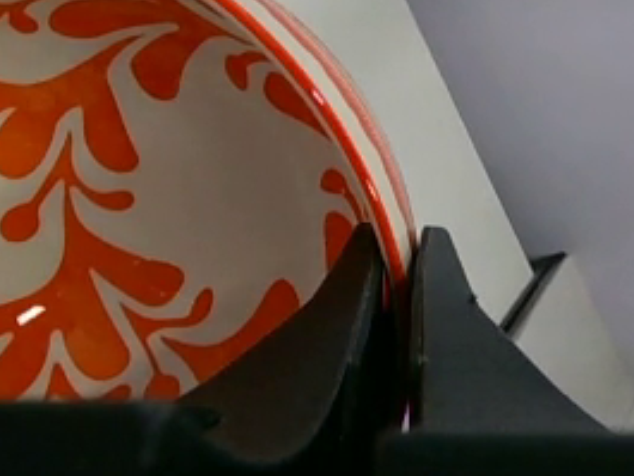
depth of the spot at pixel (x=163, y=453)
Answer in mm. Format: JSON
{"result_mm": 39}
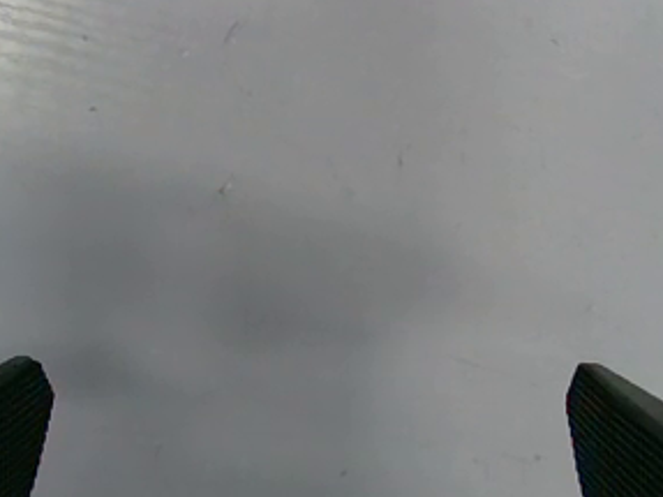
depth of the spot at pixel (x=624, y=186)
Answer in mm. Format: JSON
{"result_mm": 276}
